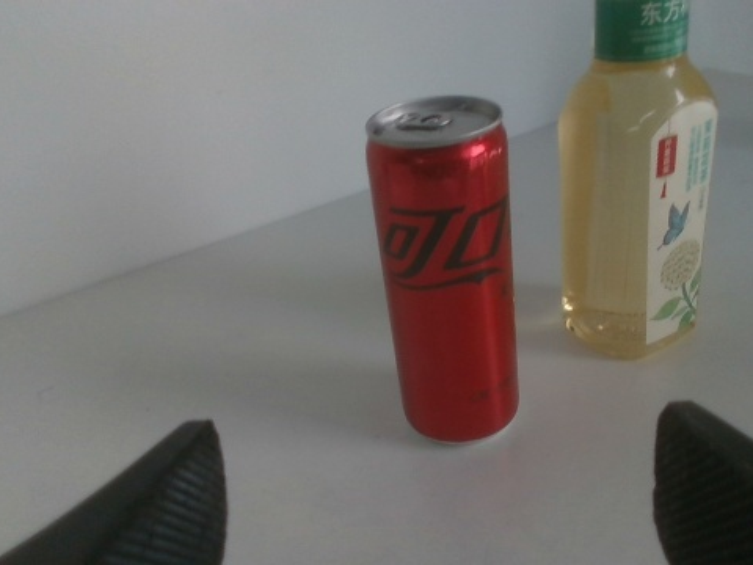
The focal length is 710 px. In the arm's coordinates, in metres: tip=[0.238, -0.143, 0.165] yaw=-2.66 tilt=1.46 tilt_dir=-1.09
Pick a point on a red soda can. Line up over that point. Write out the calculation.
Red soda can: at (447, 270)
Spot straight below the gripper: below the image
Error right in the image: about 0.004 m
Error up in the image: about 0.161 m
Image right, in the arm's axes = (cos(yaw), sin(yaw)) = (cos(-2.66), sin(-2.66)) = (-0.886, -0.463)
Image up, in the arm's axes = (-sin(yaw), cos(yaw)) = (0.463, -0.886)
Move = error right * image right + error up * image up = 0.004 * (-0.886, -0.463) + 0.161 * (0.463, -0.886) = (0.071, -0.144) m
New position = tip + move = (0.238, -0.143) + (0.071, -0.144) = (0.309, -0.287) m
Distance to move = sqrt(0.071^2 + (-0.144)^2) = 0.161 m
Lined up before moving (within 0.02 m)? 0.161 >= 0.02, so no
